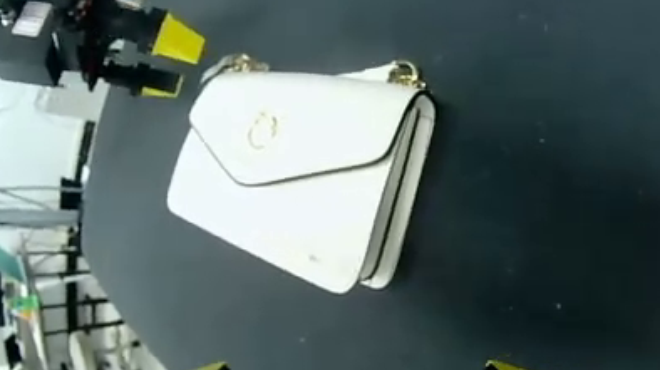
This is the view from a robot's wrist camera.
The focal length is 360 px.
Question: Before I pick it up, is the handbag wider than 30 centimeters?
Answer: Nope.

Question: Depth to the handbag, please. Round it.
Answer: Approx. 22 centimeters.

